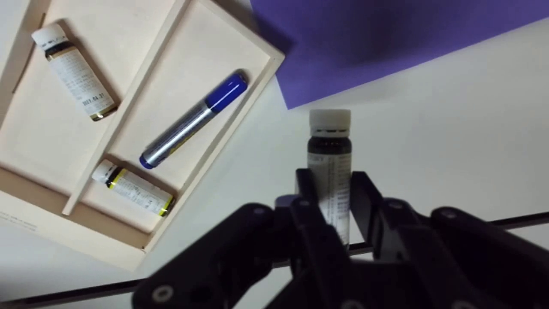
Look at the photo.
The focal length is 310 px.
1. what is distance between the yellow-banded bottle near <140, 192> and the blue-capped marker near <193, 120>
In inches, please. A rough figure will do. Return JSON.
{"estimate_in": 4}
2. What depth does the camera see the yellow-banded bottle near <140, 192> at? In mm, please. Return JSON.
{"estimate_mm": 309}
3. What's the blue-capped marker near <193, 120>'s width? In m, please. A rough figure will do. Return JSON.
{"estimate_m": 0.02}
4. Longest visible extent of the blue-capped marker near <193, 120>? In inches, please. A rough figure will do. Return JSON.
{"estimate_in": 5}
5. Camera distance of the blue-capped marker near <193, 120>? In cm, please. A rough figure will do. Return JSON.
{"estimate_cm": 28}
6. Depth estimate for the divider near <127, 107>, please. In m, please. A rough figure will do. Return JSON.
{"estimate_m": 0.28}
